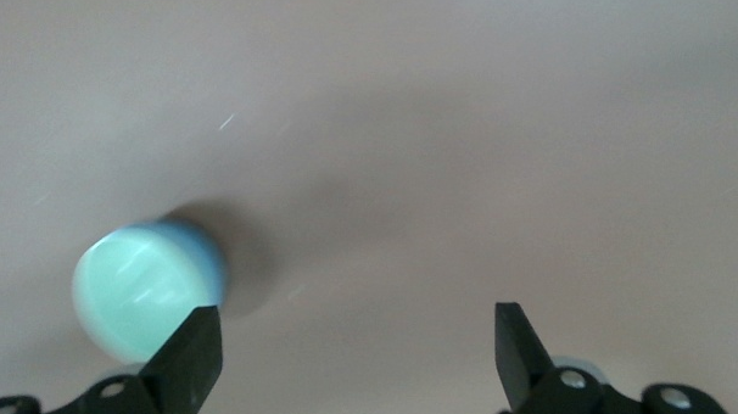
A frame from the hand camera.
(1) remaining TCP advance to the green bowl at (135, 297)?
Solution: approximately 0.270 metres
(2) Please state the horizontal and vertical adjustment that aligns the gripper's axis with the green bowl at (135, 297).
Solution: 0.228 metres to the left and 0.120 metres down
